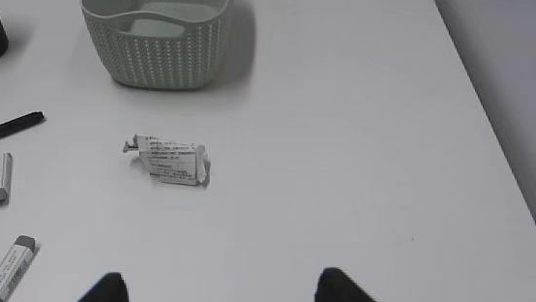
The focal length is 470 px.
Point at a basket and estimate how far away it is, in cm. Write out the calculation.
Position in the image: (159, 42)
Opposite edges: (93, 41), (226, 41)
Span in the image = 226 - 93 = 133 px
Real span ≈ 13.6 cm
Depth = focal length × real span / span in the image = 470 × 13.6 / 133 = 48.1 cm
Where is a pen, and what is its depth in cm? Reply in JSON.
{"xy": [31, 119], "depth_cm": 49.0}
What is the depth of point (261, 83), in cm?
54.1
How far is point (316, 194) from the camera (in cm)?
44.3
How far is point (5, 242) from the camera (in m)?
0.406
